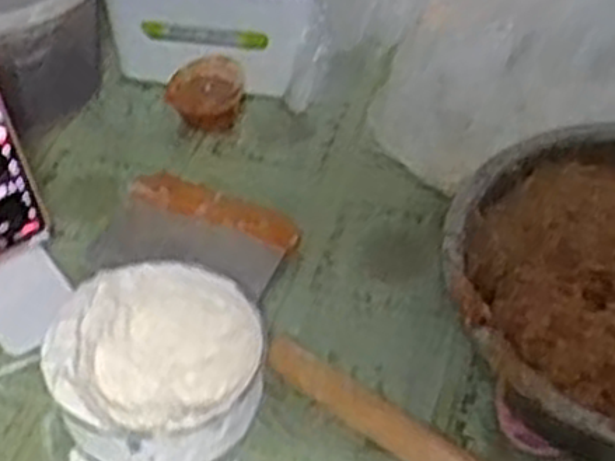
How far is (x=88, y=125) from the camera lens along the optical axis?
93.0cm

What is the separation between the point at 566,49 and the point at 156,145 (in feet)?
1.142

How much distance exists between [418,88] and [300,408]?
0.868 feet

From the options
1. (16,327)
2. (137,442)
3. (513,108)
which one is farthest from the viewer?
(513,108)

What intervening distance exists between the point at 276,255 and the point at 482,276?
190 millimetres

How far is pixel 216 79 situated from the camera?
0.918 meters

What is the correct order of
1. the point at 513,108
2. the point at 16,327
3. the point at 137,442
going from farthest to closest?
the point at 513,108, the point at 16,327, the point at 137,442

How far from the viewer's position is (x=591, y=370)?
24.42 inches

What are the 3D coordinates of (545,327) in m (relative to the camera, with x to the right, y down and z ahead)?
(0.139, 0.056, 0.633)

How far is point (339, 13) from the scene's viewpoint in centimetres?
85.9

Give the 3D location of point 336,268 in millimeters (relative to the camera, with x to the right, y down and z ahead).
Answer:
(22, 28, 789)

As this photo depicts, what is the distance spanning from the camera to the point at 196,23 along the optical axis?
0.895m

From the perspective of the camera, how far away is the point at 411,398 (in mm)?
712

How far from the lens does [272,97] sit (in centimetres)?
92.1

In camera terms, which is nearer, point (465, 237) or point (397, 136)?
point (465, 237)

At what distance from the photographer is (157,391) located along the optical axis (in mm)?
691

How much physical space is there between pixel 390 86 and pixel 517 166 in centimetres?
14.0

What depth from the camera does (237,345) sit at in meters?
0.690

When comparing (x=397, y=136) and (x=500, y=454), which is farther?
(x=397, y=136)

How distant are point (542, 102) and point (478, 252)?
0.232 m

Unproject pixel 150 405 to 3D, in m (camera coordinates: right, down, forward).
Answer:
(-0.099, 0.111, 0.663)

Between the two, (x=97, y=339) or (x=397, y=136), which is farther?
(x=397, y=136)

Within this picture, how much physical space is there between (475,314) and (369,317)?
0.511 feet
